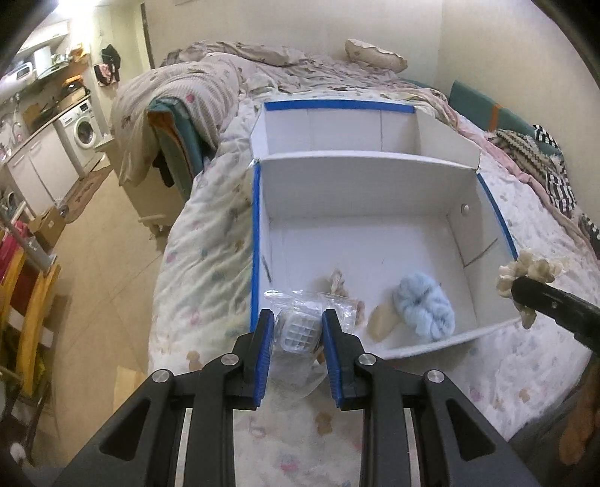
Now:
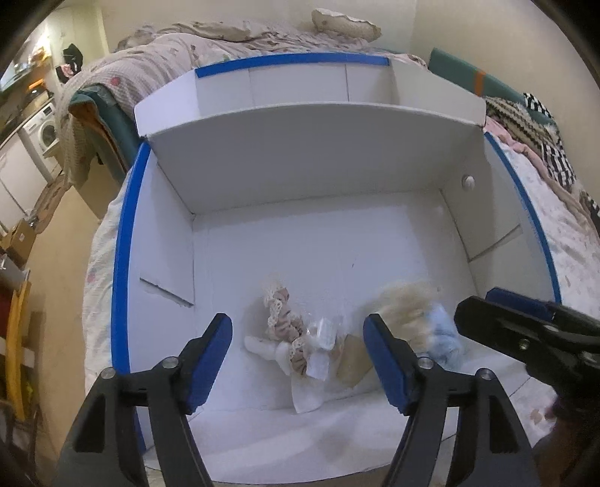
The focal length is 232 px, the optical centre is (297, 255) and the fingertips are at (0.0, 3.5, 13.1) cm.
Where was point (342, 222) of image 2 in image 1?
[376, 234]
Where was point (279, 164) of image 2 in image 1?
[339, 191]
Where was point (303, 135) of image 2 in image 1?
[358, 174]
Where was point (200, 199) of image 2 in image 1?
[280, 209]
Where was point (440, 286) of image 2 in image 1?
[442, 282]
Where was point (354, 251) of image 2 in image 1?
[383, 254]
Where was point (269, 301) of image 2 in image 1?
[331, 276]
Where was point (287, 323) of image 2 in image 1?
[344, 289]
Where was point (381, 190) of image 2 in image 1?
[404, 214]
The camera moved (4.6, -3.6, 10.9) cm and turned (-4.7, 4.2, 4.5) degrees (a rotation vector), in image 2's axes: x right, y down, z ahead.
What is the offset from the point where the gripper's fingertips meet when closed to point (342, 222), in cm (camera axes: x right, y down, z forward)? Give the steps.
Same point in image 1: (376, 234)
Lens distortion: too large to triangulate
Estimated depth: about 25.0 cm
Right of the camera = (x - centre x) * depth / focal length = (342 - 297) * 25.0 / 232 = 4.8 cm
Down from the camera = (y - centre y) * depth / focal length = (222 - 255) * 25.0 / 232 = -3.6 cm
From the fingertips = (right, down, depth) - fingertips = (4.8, -3.6, 25.0) - (0.0, 3.5, 13.1) = (4.8, -7.1, 11.9) cm
Between the fingers? no
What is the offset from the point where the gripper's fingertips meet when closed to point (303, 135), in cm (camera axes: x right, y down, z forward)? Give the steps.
Same point in image 1: (358, 174)
Lens distortion: too large to triangulate
Estimated depth: about 17.5 cm
Right of the camera: about 0.5 cm
Down from the camera: about -10.0 cm
From the fingertips = (right, down, depth) - fingertips = (0.5, -10.0, 17.5) - (0.0, 3.5, 13.1) = (0.5, -13.5, 4.4) cm
Between the fingers? no
